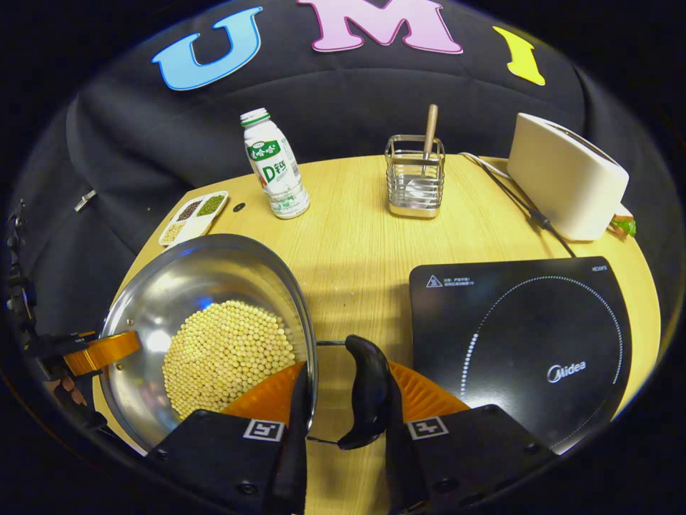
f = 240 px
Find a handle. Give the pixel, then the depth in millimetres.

(x=368, y=391), 98 mm

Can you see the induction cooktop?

Yes.

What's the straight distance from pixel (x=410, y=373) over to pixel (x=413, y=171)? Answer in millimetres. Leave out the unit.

254

